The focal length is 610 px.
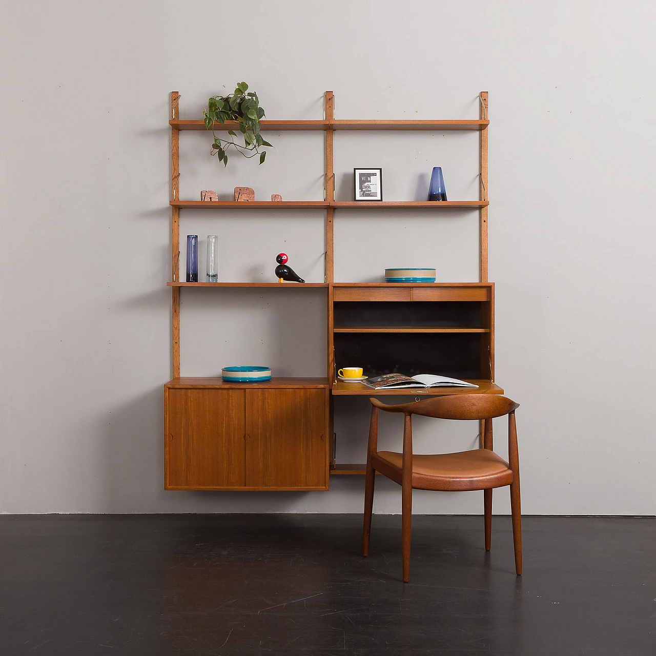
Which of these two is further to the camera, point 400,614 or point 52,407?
point 52,407

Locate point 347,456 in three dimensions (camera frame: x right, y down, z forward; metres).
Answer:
(0.12, 0.78, 3.74)

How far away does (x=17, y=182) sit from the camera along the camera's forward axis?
3.72m

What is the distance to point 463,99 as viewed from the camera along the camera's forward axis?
3.67 metres

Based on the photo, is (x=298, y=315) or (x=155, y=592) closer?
(x=155, y=592)

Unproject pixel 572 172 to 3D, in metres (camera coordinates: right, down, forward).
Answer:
(1.46, -0.93, 3.68)

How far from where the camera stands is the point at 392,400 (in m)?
3.71

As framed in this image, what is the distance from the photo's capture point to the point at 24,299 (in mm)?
3740

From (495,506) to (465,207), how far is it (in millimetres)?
1810

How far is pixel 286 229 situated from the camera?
12.2 ft

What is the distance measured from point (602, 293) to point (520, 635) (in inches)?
86.0

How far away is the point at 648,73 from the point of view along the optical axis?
3.65 meters

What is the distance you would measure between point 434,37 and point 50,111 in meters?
2.34

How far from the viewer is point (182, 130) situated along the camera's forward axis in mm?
3695

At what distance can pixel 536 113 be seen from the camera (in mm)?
3664

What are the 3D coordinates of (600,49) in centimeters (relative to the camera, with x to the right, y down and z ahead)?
(162, -165, 364)

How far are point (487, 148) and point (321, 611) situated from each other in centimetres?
270

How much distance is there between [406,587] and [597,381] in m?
1.85

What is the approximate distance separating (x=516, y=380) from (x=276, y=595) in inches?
76.9

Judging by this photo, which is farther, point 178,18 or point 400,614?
point 178,18

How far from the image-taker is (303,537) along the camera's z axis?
10.8 ft
